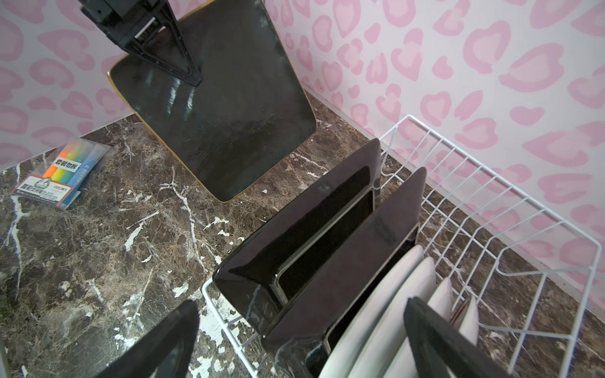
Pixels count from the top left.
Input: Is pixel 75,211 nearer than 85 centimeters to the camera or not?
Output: yep
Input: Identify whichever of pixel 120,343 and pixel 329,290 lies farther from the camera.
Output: It would be pixel 120,343.
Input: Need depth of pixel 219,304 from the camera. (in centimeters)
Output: Pixel 219,304 sits about 33.3 centimeters away.
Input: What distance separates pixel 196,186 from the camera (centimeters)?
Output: Close to 43.1 centimeters.
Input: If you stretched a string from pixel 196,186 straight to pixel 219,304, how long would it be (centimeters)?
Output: Straight line: 21.9 centimeters.
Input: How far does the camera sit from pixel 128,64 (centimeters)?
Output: It's 23.3 centimeters away.
